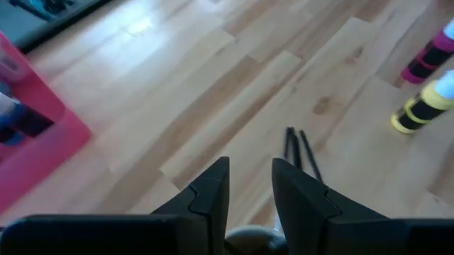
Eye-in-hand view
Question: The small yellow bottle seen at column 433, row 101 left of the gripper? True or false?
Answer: false

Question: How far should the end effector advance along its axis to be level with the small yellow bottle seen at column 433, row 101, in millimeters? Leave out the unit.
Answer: 148

